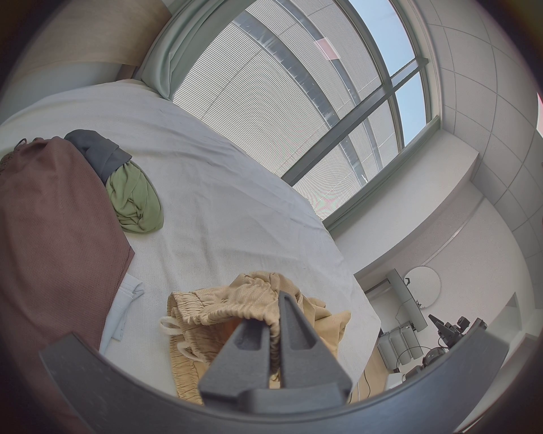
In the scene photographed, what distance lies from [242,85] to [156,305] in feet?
4.14

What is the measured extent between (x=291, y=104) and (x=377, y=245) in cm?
189.9

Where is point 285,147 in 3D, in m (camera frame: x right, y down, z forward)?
(0.136, -0.677, 1.326)

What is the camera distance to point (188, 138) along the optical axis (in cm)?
51.8

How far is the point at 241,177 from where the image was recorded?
26.40 inches

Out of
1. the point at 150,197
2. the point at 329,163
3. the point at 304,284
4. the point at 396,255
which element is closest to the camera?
the point at 150,197

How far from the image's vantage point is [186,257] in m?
0.23

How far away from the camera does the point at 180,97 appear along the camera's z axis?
72.1 cm

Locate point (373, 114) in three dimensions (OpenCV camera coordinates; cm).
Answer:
(109.8, -110.8, 117.4)

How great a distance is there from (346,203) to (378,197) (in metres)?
0.50

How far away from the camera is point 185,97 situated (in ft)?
2.42

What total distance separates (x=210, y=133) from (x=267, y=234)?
2.436ft

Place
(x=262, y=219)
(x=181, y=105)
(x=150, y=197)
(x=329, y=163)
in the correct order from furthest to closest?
(x=329, y=163) > (x=181, y=105) > (x=262, y=219) > (x=150, y=197)

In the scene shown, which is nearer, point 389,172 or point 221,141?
point 221,141

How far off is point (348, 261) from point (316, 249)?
4.650ft

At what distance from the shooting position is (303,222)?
91.3 cm

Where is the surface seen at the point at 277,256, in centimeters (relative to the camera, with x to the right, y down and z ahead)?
(1.8, 12.2, 44.6)

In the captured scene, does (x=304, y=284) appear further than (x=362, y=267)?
No

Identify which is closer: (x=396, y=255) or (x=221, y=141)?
(x=221, y=141)

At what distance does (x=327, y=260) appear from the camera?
0.77 metres

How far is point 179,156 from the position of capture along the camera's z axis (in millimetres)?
394

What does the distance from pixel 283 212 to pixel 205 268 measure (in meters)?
0.56

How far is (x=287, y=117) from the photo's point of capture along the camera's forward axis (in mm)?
1110
